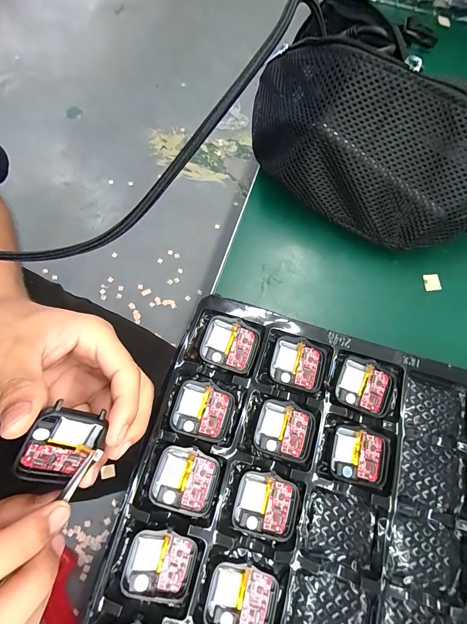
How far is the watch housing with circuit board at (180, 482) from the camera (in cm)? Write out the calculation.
Edges: (193, 448), (173, 511)
Actual span ≈ 4.4 cm
Apparent span = sqrt((193 - 173)^2 + (511 - 448)^2) = 66 px
Focal length ≈ 300 px
Depth = focal length * actual span / apparent span = 300 * 4.4 / 66 = 20.0 cm
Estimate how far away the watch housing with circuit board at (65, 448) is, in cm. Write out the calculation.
Edges: (61, 400), (41, 483)
Actual span ≈ 4.6 cm
Apparent span = sqrt((61 - 41)^2 + (483 - 400)^2) = 85 px
Depth = focal length * actual span / apparent span = 300 * 4.6 / 85 = 16.2 cm
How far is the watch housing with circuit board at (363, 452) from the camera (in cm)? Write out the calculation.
Edges: (359, 427), (359, 483)
Actual span ≈ 4.0 cm
Apparent span = 483 - 427 = 56 px
Depth = focal length * actual span / apparent span = 300 * 4.0 / 56 = 21.4 cm
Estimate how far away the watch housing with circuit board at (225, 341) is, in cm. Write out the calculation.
Edges: (204, 335), (255, 353)
Actual span ≈ 4.2 cm
Apparent span = sqrt((255 - 204)^2 + (353 - 335)^2) = 54 px
Depth = focal length * actual span / apparent span = 300 * 4.2 / 54 = 23.3 cm
